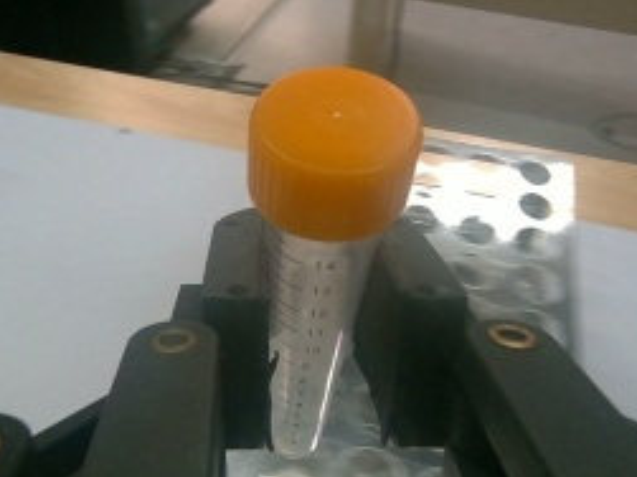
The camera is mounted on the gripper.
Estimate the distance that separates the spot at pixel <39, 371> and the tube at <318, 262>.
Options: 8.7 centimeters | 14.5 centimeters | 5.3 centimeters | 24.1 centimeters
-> 24.1 centimeters
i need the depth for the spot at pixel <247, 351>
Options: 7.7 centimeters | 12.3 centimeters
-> 7.7 centimeters
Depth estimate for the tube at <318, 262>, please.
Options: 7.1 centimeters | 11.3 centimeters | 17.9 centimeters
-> 7.1 centimeters
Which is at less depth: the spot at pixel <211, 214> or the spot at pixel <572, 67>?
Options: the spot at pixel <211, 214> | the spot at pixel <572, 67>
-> the spot at pixel <211, 214>
